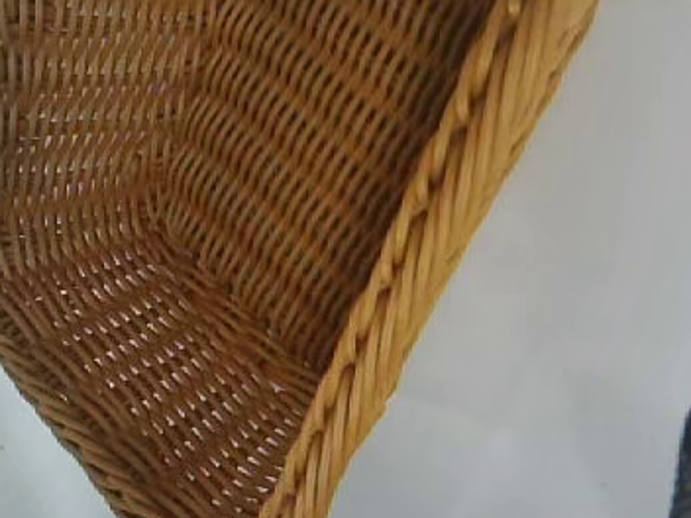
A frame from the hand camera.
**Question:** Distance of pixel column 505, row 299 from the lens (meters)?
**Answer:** roughly 0.313 meters

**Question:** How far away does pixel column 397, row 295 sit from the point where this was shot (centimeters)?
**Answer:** roughly 23.2 centimeters

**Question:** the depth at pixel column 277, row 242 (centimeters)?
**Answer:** roughly 36.4 centimeters

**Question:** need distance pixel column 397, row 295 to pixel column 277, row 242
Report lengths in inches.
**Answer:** roughly 5.5 inches

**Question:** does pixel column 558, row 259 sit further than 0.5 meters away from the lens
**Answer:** no

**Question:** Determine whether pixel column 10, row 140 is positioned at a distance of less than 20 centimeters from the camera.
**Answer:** no

